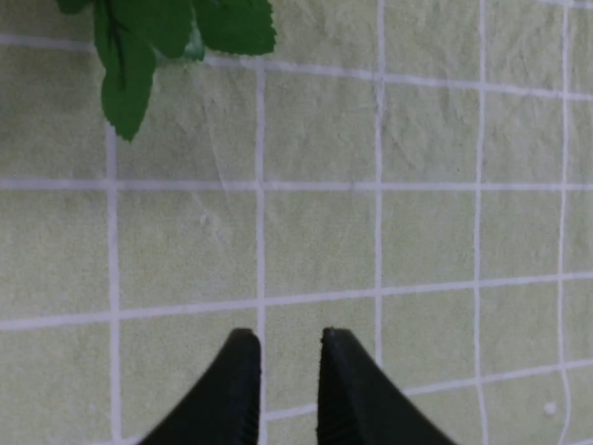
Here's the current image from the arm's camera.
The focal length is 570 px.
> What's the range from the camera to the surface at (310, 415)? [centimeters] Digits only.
20.0
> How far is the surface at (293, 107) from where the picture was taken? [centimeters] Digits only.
19.3
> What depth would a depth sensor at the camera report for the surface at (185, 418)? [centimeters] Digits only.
8.0
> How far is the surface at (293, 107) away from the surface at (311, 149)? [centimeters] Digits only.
1.6
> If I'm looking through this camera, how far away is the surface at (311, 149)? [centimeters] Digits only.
19.8
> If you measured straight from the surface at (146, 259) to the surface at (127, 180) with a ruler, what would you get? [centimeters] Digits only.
2.5
